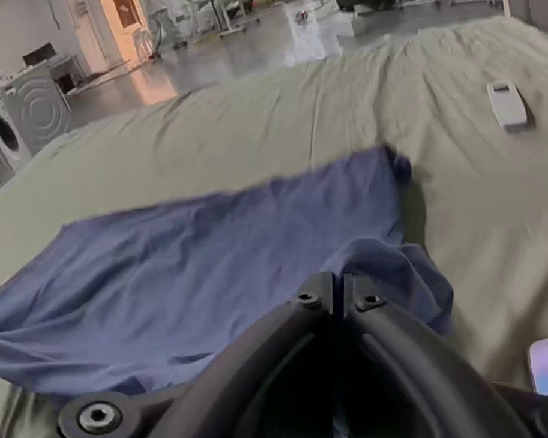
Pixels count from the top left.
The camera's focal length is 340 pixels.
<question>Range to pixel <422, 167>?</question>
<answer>16.7 inches</answer>
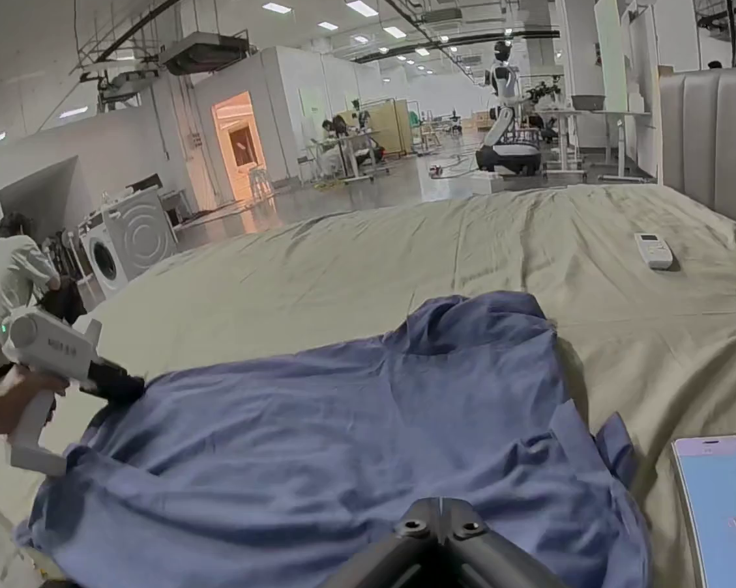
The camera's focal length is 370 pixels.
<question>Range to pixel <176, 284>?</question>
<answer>39.4 inches</answer>
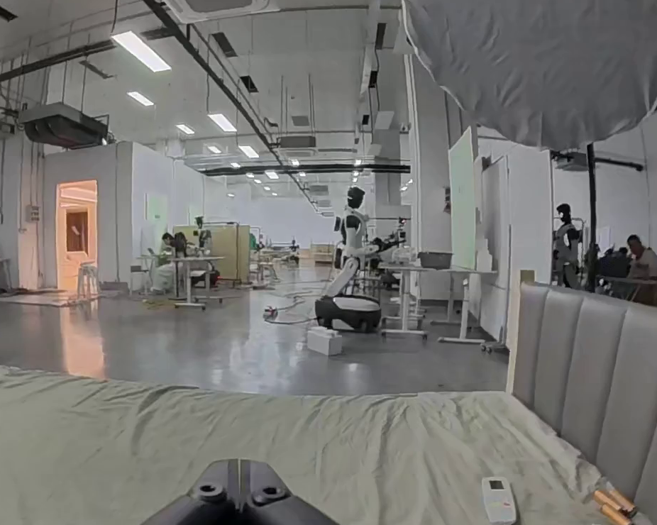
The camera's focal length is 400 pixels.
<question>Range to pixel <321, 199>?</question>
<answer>320.7 inches</answer>
